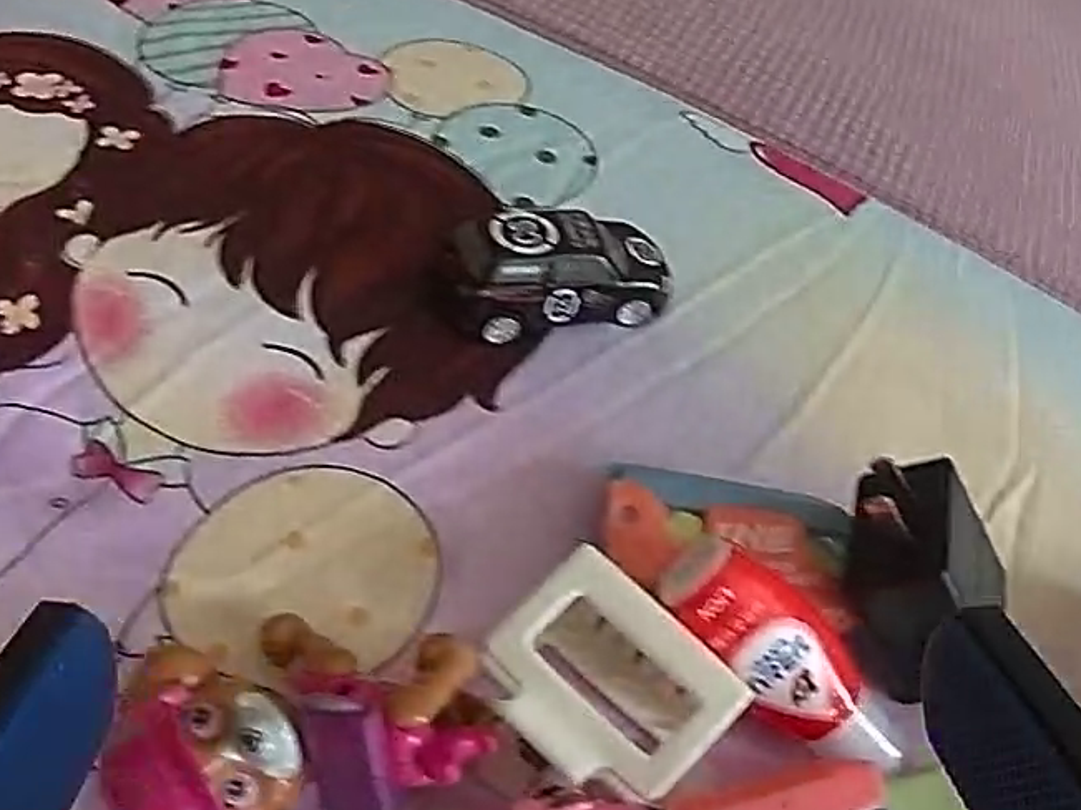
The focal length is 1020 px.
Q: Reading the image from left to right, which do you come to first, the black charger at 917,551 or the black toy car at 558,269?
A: the black toy car
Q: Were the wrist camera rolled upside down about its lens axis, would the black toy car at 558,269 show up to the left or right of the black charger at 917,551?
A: right
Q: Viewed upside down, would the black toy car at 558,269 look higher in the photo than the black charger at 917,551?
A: no
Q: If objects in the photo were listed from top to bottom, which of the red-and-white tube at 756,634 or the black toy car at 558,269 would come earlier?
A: the black toy car
